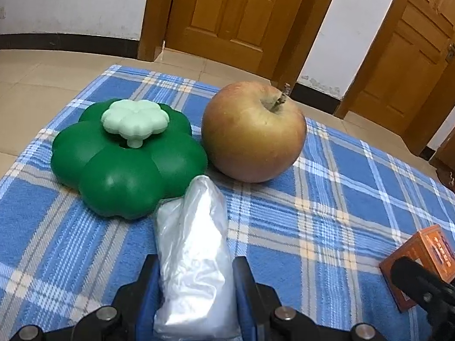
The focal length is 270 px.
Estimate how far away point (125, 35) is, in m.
1.358
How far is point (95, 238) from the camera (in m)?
0.131
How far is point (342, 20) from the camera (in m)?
1.115
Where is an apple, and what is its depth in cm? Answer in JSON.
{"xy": [253, 131], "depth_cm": 14.4}
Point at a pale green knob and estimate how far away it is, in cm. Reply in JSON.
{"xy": [135, 119], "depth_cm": 13.8}
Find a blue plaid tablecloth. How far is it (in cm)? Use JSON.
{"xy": [333, 211], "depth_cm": 18.5}
